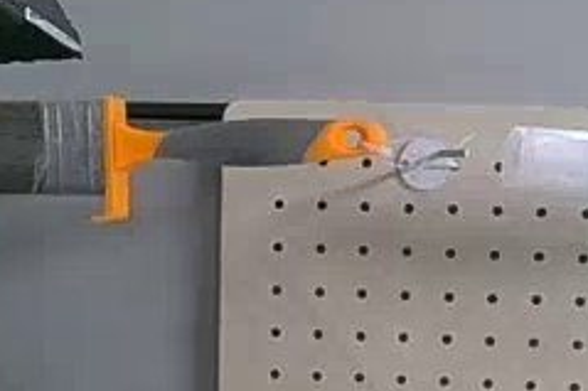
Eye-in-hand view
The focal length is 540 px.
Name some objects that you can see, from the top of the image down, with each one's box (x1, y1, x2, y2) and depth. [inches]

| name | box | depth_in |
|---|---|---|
| orange gray putty knife | [96, 96, 389, 221] | 10.0 |
| white round hook | [396, 138, 460, 192] | 13.6 |

